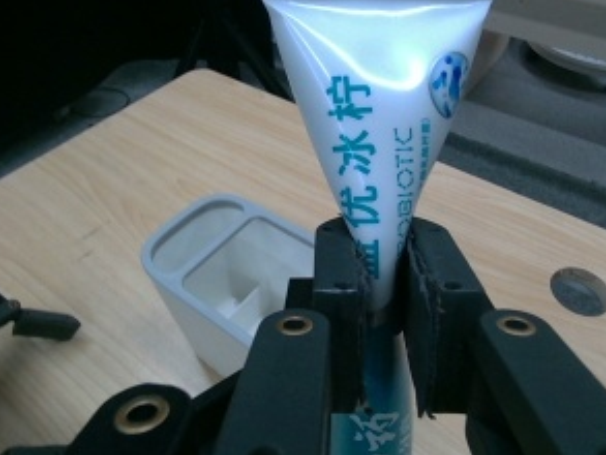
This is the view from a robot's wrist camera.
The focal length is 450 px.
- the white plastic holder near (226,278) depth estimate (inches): 12
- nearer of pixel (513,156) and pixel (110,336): pixel (110,336)
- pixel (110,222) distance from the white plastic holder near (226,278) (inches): 8
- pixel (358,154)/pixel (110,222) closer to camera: pixel (358,154)
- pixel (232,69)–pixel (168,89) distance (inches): 41
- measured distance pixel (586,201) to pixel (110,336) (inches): 52
